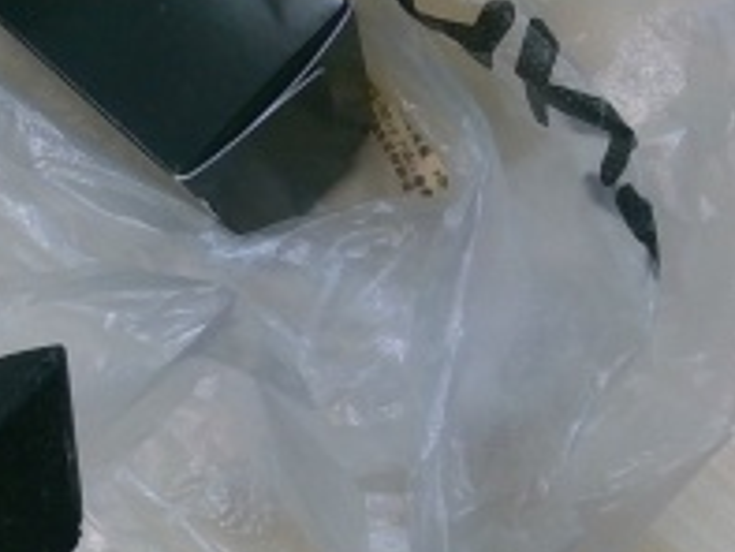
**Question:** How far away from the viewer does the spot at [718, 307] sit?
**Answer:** It's 0.19 meters away.

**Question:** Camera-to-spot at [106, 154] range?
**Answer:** Its depth is about 0.21 meters.

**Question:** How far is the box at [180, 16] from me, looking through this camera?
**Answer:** The box at [180, 16] sits about 0.17 meters away.

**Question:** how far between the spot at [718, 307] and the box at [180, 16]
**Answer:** approx 0.13 meters

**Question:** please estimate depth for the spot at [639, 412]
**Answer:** The spot at [639, 412] sits about 0.18 meters away.

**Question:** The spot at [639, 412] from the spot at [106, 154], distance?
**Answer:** Just about 0.15 meters.

